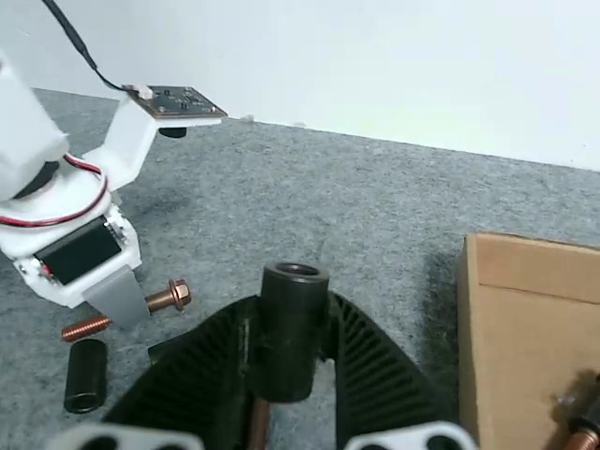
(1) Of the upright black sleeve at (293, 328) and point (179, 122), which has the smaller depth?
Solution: the upright black sleeve at (293, 328)
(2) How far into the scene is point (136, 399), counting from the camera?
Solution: ~0.078 m
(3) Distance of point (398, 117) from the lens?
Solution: ~0.428 m
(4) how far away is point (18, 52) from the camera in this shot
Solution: ~0.532 m
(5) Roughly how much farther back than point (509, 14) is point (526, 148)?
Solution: ~0.060 m
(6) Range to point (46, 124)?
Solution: ~0.160 m
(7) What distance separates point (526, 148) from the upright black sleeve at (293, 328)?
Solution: ~0.373 m
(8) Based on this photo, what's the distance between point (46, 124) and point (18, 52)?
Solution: ~0.494 m
